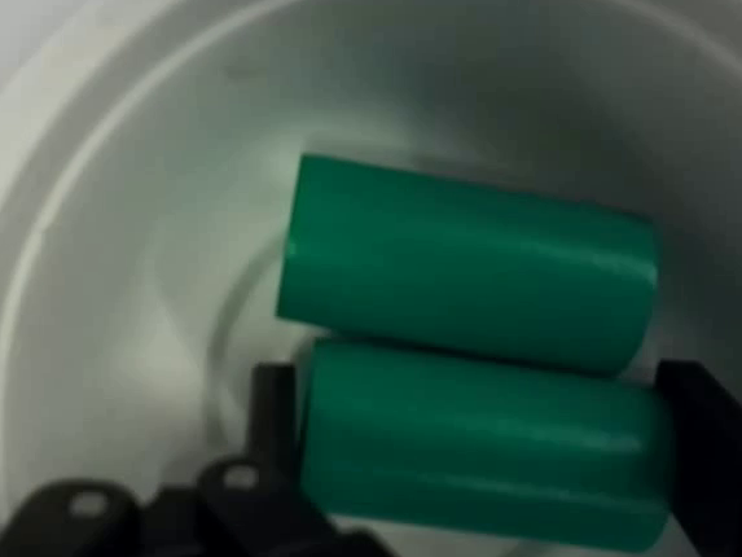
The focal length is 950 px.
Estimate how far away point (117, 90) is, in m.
0.132
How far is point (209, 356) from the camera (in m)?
0.180
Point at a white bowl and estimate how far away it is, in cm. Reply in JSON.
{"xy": [83, 150], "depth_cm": 13.4}
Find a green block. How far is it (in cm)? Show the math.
Pixel: (499, 460)
Edges: (471, 531), (494, 363)
Apparent span = √((494 - 471)² + (531 - 363)²) = 170 px
Physical span ≈ 2.8 cm
Distance = focal length · physical span / apparent span = 950 · 2.8 / 170 = 15.6 cm
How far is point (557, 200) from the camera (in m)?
0.163
